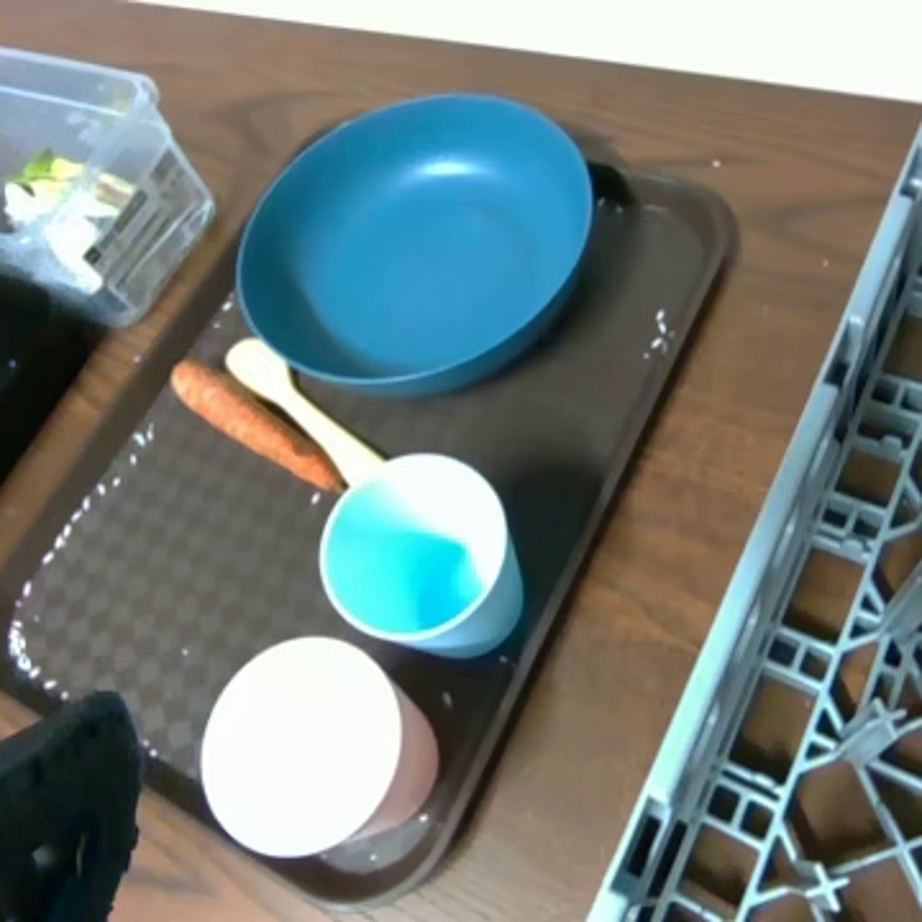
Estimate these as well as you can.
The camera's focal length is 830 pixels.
Side offset from my fingertips to the carrot stick in cm?
17.9cm to the left.
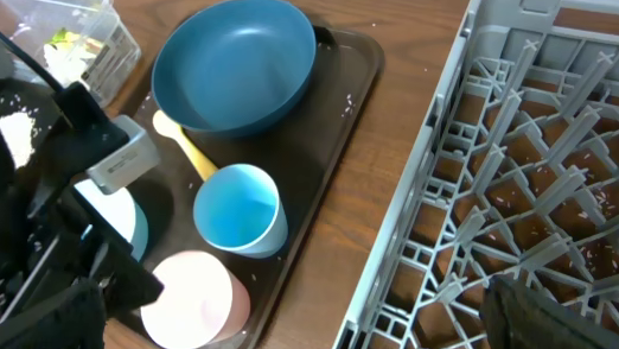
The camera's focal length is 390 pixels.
Side offset from my fingertips to the pink cup in cm?
6.9cm to the left.
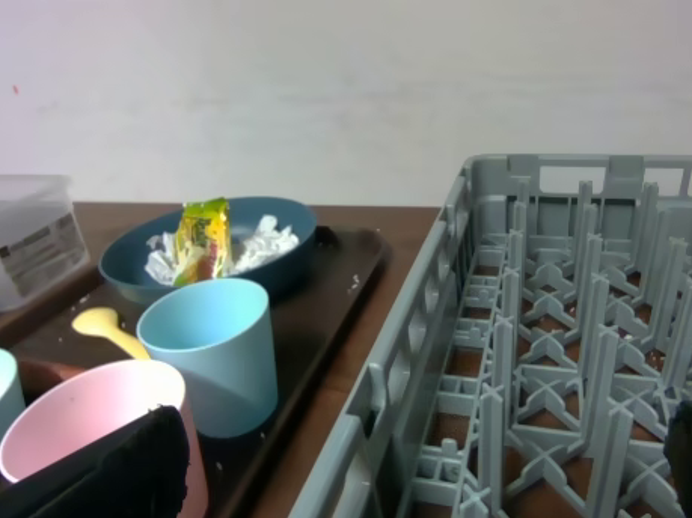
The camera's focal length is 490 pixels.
Side offset from my fingertips to the spoon at (95, 322) in cm?
28.9cm to the left.
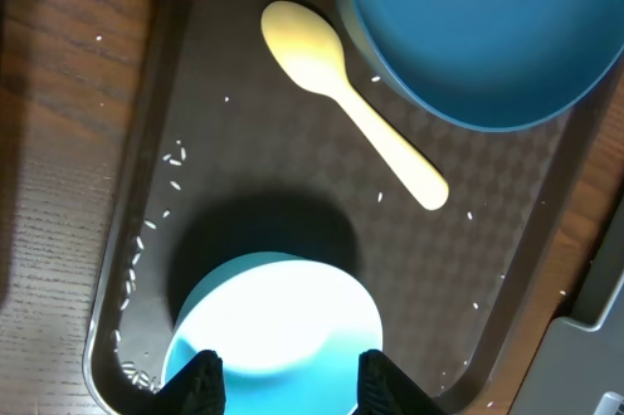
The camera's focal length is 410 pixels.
Side offset from my fingertips to the spoon in cm?
0.8cm to the right.
